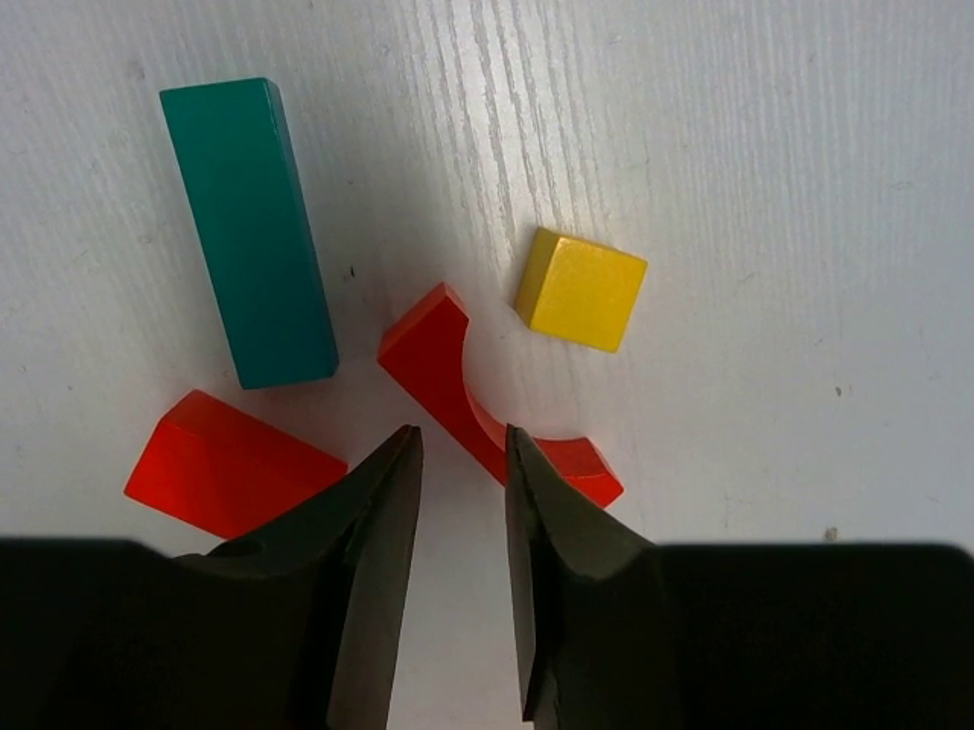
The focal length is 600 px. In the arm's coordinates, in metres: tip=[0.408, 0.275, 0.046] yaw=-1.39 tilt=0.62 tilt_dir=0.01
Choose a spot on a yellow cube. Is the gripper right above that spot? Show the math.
Yellow cube: pixel (580, 285)
Going straight down, the gripper lands at: (459, 426)
Gap right in the image ≈ 0.030 m
Gap up in the image ≈ 0.037 m
Image right, in the arm's axes = (cos(yaw), sin(yaw)) = (cos(-1.39), sin(-1.39)) = (0.180, -0.984)
Image up, in the arm's axes = (-sin(yaw), cos(yaw)) = (0.984, 0.180)
Move = gap right × image right + gap up × image up = 0.030 × (0.180, -0.984) + 0.037 × (0.984, 0.180) = (0.042, -0.023) m
Target = tip + move = (0.408, 0.275) + (0.042, -0.023) = (0.450, 0.252) m
Distance to move = √(0.042² + (-0.023)²) = 0.048 m
Lined up (within 0.02 m)? 0.048 ≥ 0.02, so no
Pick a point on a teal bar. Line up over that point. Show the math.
Teal bar: pixel (229, 128)
Going straight down, the gripper lands at: (459, 426)
Gap right in the image ≈ -0.055 m
Gap up in the image ≈ 0.074 m
Image right, in the arm's axes = (cos(yaw), sin(yaw)) = (cos(-1.39), sin(-1.39)) = (0.180, -0.984)
Image up, in the arm's axes = (-sin(yaw), cos(yaw)) = (0.984, 0.180)
Move = gap right × image right + gap up × image up = -0.055 × (0.180, -0.984) + 0.074 × (0.984, 0.180) = (0.063, 0.067) m
Target = tip + move = (0.408, 0.275) + (0.063, 0.067) = (0.471, 0.342) m
Distance to move = √(0.063² + 0.067²) = 0.092 m
Already lined up (within 0.02 m)? 0.092 ≥ 0.02, so no
